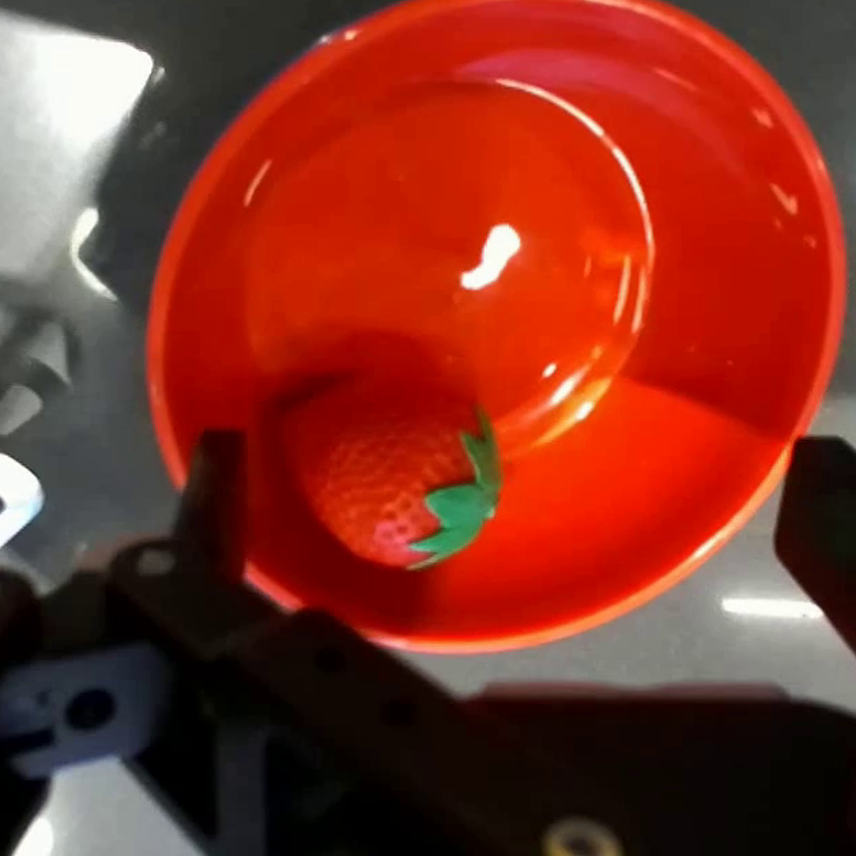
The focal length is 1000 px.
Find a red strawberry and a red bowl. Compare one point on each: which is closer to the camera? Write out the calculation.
Red strawberry: pixel (392, 466), depth ≈ 20.3 cm
Red bowl: pixel (513, 200), depth ≈ 23.4 cm
Depths: 20.3 < 23.4
Answer: red strawberry
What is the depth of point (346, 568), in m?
0.224
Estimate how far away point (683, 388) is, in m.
0.223
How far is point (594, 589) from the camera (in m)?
0.214
